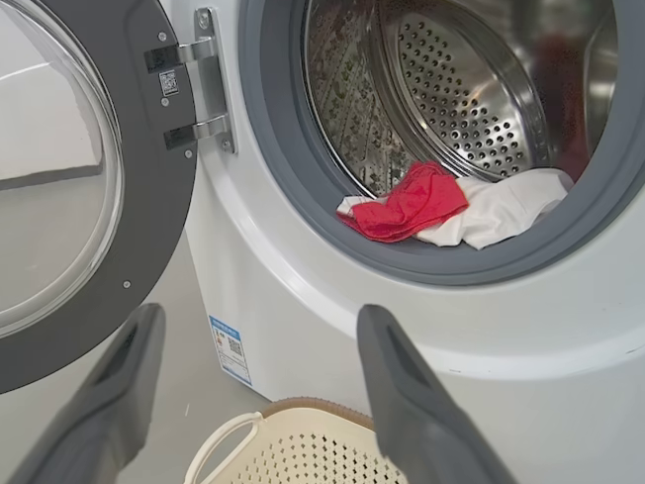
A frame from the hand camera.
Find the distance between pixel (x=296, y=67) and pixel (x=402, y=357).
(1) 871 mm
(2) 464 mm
2
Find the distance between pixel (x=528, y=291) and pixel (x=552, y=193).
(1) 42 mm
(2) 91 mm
2
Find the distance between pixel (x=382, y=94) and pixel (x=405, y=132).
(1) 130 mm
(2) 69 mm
2
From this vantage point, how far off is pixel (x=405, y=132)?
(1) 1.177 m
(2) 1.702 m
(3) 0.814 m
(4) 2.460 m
3
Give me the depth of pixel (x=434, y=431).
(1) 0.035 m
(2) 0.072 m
2
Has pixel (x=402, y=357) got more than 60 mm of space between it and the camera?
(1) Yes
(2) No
1
